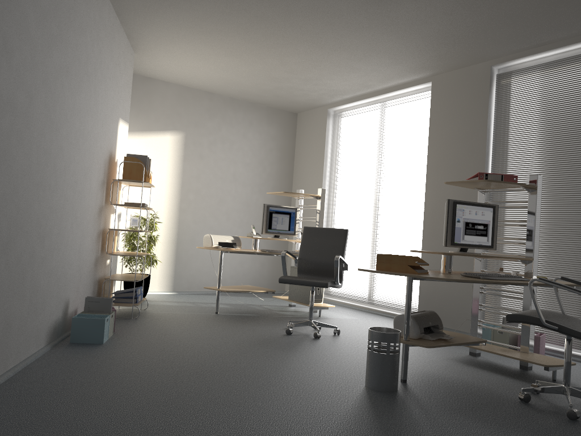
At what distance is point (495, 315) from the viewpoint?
5.26 meters

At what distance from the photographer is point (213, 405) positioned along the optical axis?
2682mm

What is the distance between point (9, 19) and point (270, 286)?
238 inches

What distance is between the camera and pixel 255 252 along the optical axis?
18.1ft

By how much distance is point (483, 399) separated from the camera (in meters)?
3.13

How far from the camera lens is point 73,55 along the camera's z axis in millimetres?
3722

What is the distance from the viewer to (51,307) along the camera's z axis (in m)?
3.66

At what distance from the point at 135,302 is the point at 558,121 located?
4.58 m

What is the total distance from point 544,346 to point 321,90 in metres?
4.25

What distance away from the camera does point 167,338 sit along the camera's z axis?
13.9 ft

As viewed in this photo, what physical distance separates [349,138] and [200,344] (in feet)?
14.1

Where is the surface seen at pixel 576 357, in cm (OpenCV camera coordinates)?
(256, 125, 451)

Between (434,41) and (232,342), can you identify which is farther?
(434,41)

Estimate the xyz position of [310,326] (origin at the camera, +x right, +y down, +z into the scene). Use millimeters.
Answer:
(196, 1054, 4904)

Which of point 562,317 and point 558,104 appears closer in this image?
point 562,317

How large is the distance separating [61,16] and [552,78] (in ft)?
14.5

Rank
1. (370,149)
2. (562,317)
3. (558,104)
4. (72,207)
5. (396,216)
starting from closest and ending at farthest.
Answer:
(562,317) → (72,207) → (558,104) → (396,216) → (370,149)

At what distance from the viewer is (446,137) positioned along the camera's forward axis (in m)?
5.88

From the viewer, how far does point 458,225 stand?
3.97 m

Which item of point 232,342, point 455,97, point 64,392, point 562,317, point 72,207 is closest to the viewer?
point 64,392

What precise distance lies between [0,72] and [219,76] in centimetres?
433

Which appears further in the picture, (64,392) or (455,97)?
(455,97)

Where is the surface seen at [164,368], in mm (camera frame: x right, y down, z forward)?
(-832, 993, 3318)
